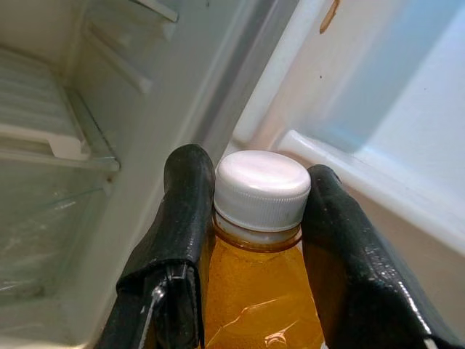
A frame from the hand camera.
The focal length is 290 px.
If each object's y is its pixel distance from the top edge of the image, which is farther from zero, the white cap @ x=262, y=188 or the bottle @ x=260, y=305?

the bottle

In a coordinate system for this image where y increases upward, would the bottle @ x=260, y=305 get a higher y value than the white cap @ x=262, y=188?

no

